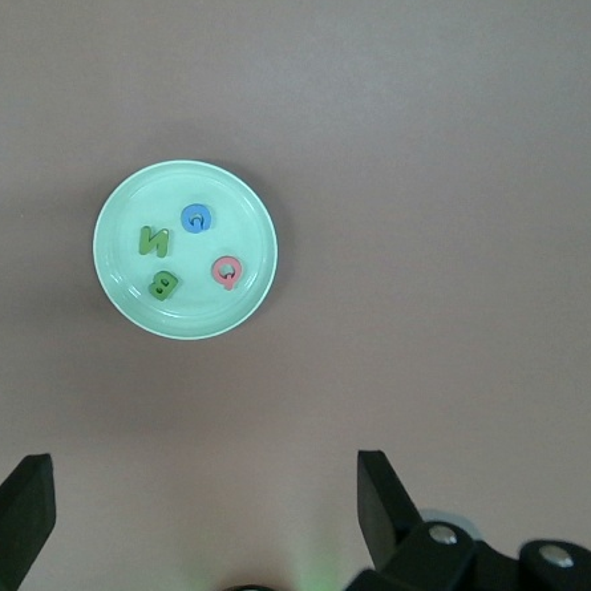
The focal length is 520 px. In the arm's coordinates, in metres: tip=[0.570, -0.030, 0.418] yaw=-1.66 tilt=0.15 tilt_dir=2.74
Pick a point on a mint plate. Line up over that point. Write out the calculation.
Mint plate: at (239, 217)
Spot straight below the gripper: (243, 230)
Offset right in the picture ≈ -0.004 m
Offset up in the picture ≈ 0.015 m
Picture right, in the arm's axes = (cos(yaw), sin(yaw)) = (cos(-1.66), sin(-1.66)) = (-0.089, -0.996)
Picture up, in the arm's axes = (-sin(yaw), cos(yaw)) = (0.996, -0.089)
Move = offset right × picture right + offset up × picture up = -0.004 × (-0.089, -0.996) + 0.015 × (0.996, -0.089) = (0.015, 0.003) m
Target = tip + move = (0.570, -0.030) + (0.015, 0.003) = (0.585, -0.027) m
Length of the move = √(0.015² + 0.003²) = 0.015 m
Lined up before the move (within 0.02 m)? 0.015 < 0.02, so yes
